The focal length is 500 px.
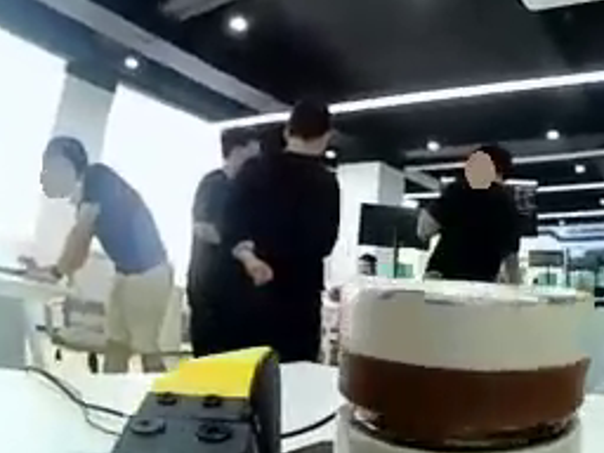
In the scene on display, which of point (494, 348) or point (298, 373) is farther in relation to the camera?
point (298, 373)

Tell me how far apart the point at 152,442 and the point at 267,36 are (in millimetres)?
4094

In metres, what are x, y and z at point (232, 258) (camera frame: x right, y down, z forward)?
(-0.257, 0.120, 1.816)

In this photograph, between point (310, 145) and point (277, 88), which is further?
point (277, 88)

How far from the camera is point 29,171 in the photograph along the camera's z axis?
3897 millimetres

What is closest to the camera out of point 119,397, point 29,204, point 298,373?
point 119,397

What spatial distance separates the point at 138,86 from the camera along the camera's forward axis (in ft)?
15.828

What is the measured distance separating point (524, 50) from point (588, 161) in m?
2.334

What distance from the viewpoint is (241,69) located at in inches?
178.35

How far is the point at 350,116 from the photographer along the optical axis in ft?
17.200

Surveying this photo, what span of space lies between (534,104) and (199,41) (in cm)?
321.4

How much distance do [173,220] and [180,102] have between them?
1.224 metres

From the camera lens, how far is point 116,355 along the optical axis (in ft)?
7.540

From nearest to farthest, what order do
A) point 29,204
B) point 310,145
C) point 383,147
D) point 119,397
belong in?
point 119,397 → point 310,145 → point 29,204 → point 383,147

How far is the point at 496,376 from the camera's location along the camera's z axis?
0.284ft

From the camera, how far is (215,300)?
1.830m

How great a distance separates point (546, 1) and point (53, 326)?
3397mm

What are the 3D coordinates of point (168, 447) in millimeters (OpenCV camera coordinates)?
(-26, 39, 81)

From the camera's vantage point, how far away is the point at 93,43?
13.740ft

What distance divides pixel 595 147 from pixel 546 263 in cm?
149.9

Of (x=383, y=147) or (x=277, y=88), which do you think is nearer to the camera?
(x=277, y=88)

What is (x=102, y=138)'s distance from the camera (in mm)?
4510

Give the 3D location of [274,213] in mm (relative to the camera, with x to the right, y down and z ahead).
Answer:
(-98, -45, 1807)
